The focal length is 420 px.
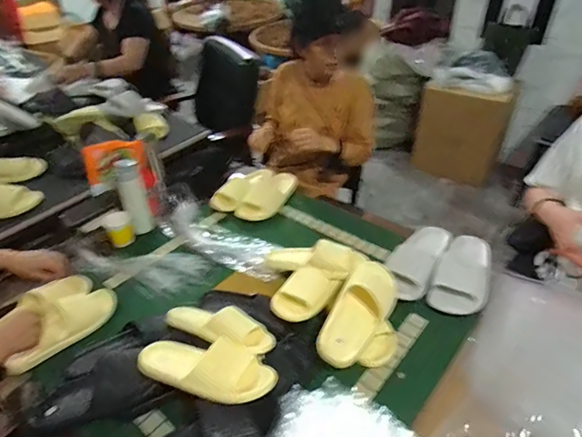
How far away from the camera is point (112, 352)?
829 millimetres

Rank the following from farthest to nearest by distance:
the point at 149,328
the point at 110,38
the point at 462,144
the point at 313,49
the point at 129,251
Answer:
1. the point at 462,144
2. the point at 110,38
3. the point at 313,49
4. the point at 129,251
5. the point at 149,328

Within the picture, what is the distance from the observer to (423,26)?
2.198m

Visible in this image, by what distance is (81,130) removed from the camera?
1368 mm

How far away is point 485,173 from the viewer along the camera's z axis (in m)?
2.316

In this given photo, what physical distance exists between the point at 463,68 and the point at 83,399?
2162 mm

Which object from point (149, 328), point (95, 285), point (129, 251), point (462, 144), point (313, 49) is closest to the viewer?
point (149, 328)

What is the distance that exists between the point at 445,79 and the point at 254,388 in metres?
1.954

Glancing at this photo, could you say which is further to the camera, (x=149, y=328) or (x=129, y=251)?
(x=129, y=251)

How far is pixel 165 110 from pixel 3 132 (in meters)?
0.553

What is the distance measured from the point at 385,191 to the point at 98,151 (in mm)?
1624

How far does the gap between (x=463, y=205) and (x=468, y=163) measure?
0.239m

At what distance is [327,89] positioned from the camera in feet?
4.353

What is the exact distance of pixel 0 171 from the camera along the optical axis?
1.176m

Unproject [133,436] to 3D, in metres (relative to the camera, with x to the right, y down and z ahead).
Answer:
(-0.278, 0.384, 0.720)

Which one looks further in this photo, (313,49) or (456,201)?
(456,201)

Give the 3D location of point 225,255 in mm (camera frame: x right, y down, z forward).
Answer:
(-174, 98, 1097)

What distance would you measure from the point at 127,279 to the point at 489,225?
1.899m

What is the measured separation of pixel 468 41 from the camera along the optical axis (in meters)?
2.112

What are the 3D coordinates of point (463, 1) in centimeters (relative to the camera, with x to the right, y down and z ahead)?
(83.5, -105.3, 205.5)

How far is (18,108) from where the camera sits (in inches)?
51.14

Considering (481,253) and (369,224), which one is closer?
(481,253)

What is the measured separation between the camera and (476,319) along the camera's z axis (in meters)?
0.885
